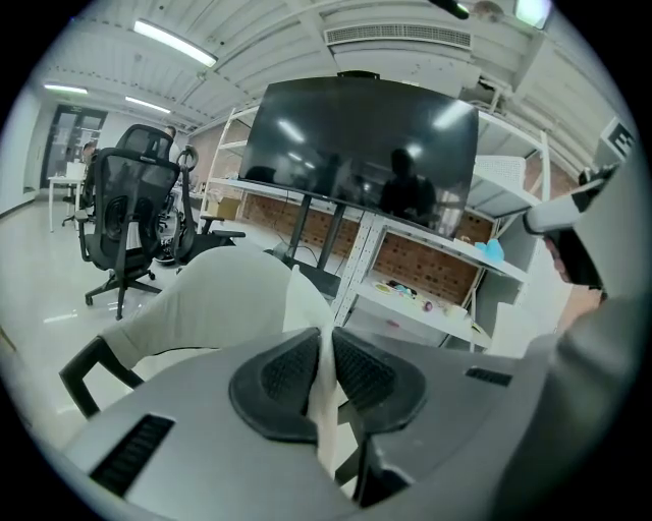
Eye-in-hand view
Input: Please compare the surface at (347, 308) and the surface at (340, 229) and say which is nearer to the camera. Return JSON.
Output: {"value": "surface at (347, 308)"}
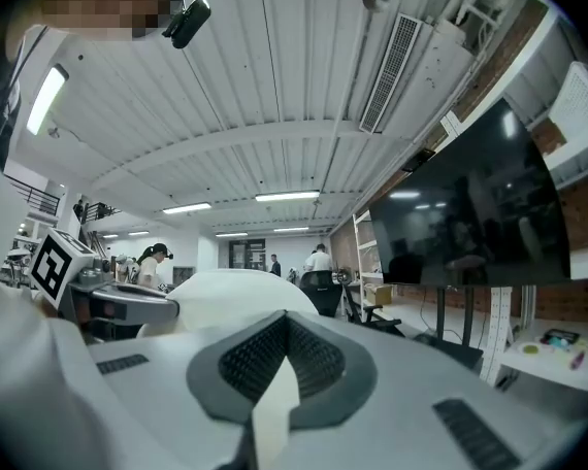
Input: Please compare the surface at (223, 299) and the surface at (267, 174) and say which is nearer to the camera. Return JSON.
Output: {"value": "surface at (223, 299)"}
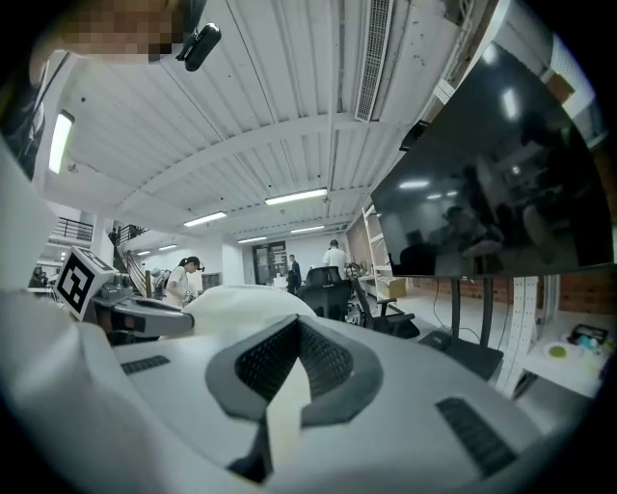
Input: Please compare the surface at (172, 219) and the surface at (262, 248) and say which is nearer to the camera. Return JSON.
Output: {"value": "surface at (172, 219)"}
